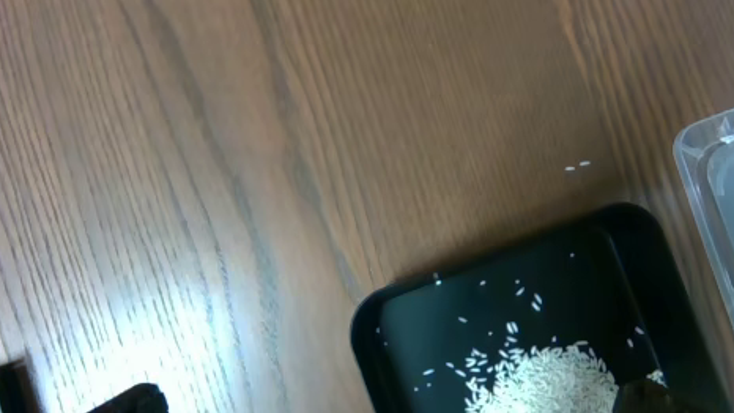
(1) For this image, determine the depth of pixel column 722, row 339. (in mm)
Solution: 312 mm from the camera.
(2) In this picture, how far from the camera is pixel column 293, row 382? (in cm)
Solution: 30.6 cm.
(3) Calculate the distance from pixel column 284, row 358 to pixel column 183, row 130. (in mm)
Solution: Approximately 153 mm.
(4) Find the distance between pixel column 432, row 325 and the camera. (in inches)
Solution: Looks like 12.1 in.
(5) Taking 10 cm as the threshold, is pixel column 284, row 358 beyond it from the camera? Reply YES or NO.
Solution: YES
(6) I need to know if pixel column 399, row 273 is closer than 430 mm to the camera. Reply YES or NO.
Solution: YES
